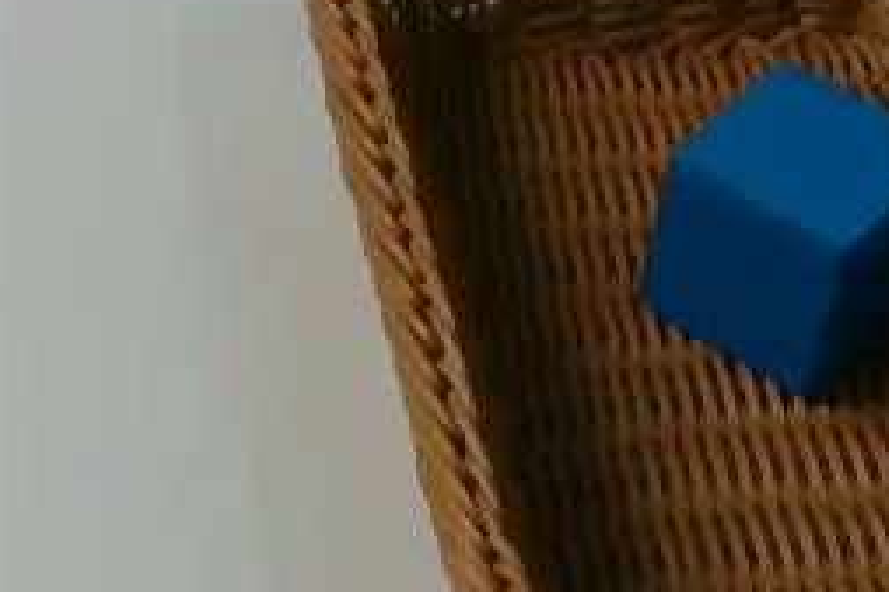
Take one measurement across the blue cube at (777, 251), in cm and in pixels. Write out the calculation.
Actual size: about 6.9 cm
Edge pixels: (727, 352), (856, 95)
Size in the image = sqrt((856 - 727)^2 + (352 - 95)^2) = 288 px
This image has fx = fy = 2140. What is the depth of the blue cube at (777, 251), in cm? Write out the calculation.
Distance from the camera = focal length * actual size / size in the image = 2140 * 6.9 / 288 = 51.3 cm
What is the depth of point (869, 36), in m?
0.627
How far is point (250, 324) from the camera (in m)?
0.558
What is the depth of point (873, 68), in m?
0.624
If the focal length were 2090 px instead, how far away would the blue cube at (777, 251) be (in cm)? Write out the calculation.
Distance from the camera = focal length * actual size / size in the image = 2090 * 6.9 / 288 = 50.1 cm
